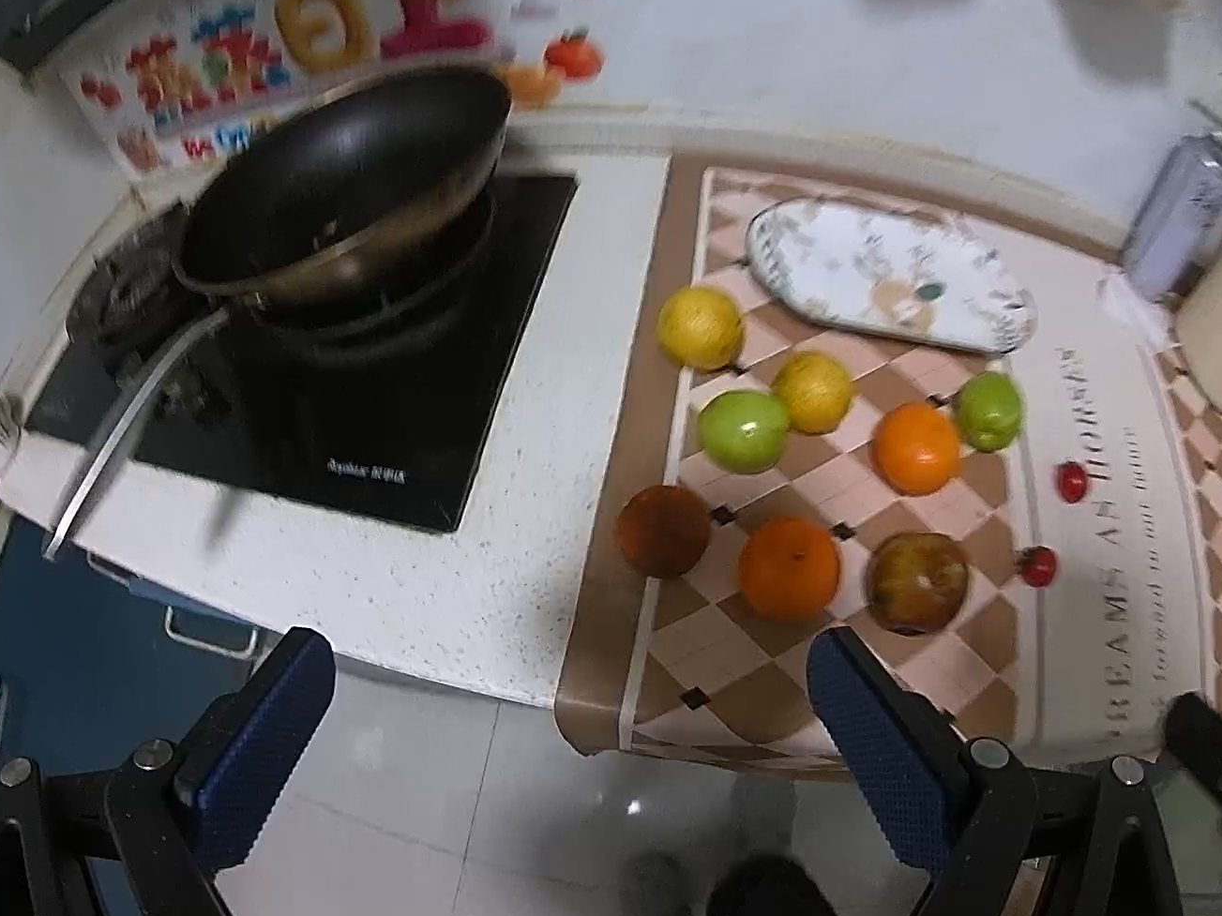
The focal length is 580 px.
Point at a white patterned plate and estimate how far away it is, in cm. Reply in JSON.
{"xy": [894, 277], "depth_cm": 43.9}
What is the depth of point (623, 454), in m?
0.400
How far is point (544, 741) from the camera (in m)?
1.003
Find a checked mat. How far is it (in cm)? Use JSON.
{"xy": [716, 670], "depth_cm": 32.3}
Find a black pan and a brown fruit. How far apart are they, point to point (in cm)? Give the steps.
Black pan: pixel (340, 183), depth ≈ 49.5 cm
Brown fruit: pixel (664, 530), depth ≈ 32.5 cm
Difference in the image plane ≈ 42.6 cm
Depth difference = 49.5 − 32.5 = 17.0 cm
Total distance = √(difference in the image plane² + depth difference²) = √(42.6² + 17.0²) = 45.9 cm
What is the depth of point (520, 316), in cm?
46.7
